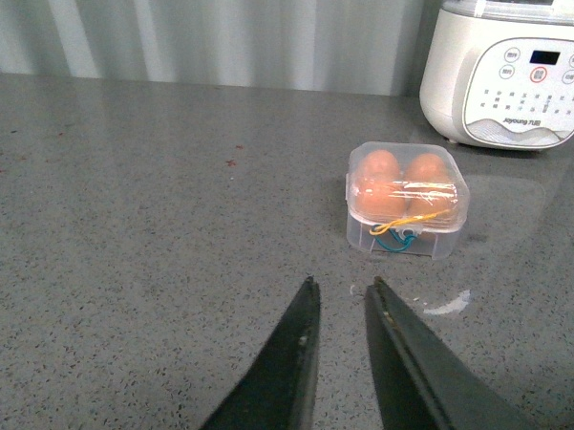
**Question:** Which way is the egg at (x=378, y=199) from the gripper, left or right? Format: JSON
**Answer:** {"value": "right"}

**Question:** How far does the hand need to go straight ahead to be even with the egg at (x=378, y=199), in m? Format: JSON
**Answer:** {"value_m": 0.19}

